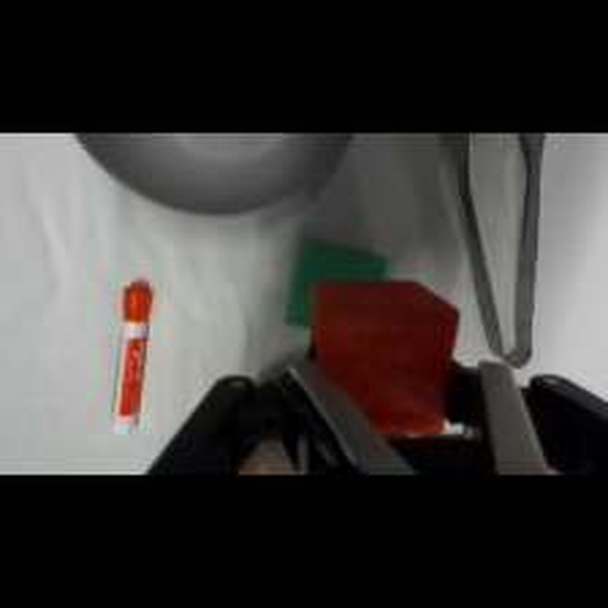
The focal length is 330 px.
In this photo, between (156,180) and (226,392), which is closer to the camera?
(226,392)

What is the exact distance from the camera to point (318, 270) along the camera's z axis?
202mm

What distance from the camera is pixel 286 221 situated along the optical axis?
248 mm

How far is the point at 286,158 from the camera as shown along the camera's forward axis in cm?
23.1

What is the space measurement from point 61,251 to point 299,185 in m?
0.20

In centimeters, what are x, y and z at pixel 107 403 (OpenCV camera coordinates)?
(-16.8, 8.1, 27.9)

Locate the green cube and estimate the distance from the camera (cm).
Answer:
[324, 272], 20.2 cm

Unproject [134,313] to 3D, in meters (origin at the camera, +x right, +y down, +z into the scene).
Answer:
(-0.131, 0.004, 0.251)

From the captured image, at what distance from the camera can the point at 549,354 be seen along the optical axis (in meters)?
0.27

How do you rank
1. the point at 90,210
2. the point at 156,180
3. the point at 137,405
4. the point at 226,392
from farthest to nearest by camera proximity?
1. the point at 137,405
2. the point at 90,210
3. the point at 156,180
4. the point at 226,392

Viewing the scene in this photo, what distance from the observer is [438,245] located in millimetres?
251

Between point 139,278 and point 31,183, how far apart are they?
0.333 ft

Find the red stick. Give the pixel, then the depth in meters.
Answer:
[131,356], 0.257 meters

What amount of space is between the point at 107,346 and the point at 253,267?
0.452ft

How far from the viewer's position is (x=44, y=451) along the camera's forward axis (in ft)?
0.95

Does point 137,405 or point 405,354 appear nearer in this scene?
point 405,354

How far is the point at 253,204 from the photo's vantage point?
0.20 m

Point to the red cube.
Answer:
[384,354]

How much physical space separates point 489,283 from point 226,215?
19.9 centimetres

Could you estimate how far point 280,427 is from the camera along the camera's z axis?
0.344 feet

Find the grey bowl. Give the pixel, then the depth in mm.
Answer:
(218, 169), 236 mm
